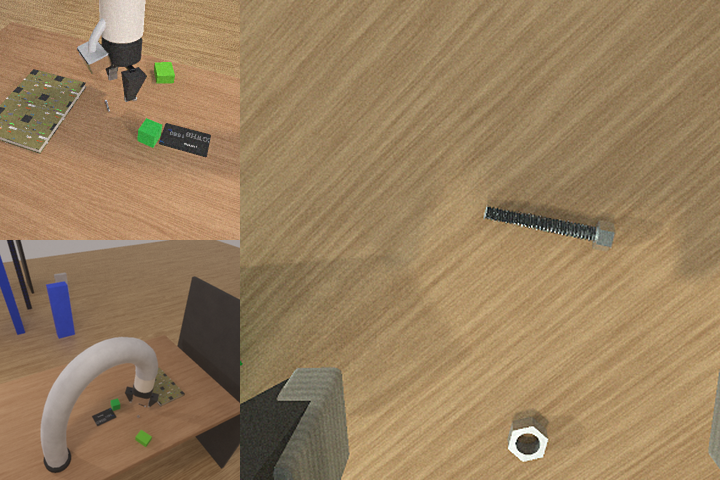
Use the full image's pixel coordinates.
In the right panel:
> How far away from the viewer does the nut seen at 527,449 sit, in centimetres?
13.5 cm
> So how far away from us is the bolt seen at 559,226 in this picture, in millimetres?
121 mm
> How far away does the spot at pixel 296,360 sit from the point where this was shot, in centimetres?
13.5 cm
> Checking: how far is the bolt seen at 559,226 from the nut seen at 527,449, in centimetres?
6.2 cm
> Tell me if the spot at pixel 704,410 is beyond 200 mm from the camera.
nope
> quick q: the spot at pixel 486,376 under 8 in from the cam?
yep
